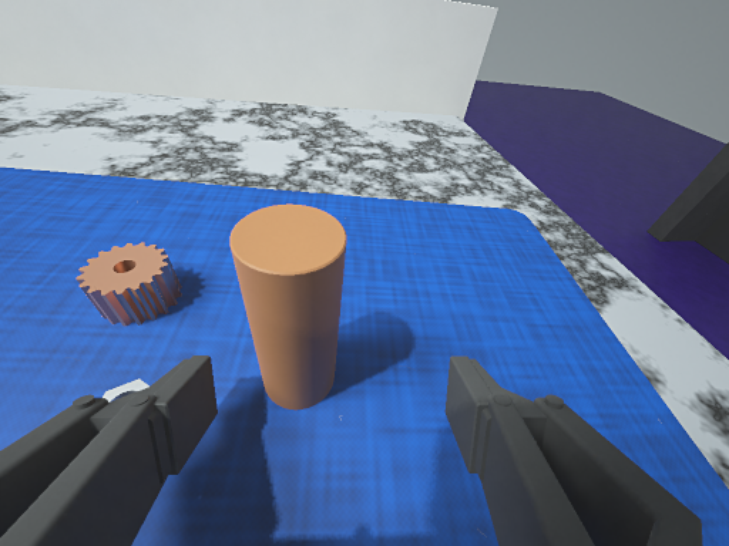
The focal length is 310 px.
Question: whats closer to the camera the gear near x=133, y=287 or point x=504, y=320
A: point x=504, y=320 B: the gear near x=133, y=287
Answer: B: the gear near x=133, y=287

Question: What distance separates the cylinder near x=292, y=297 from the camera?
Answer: 3 inches

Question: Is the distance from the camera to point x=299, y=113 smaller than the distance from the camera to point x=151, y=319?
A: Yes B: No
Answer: B: No

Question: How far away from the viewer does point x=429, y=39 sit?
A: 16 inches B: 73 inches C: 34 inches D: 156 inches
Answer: A: 16 inches

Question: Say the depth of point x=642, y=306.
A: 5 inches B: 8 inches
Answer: B: 8 inches

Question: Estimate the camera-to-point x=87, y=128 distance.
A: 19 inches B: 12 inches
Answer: B: 12 inches

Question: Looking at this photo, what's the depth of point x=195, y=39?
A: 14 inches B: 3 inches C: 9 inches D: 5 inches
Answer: A: 14 inches

